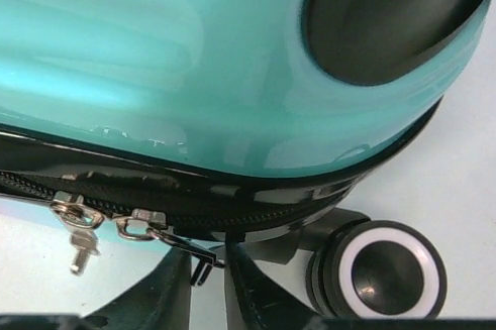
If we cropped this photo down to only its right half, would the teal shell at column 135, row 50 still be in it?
no
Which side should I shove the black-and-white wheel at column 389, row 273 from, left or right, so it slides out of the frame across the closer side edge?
left
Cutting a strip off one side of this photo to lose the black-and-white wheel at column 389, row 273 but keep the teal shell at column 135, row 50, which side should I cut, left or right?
right
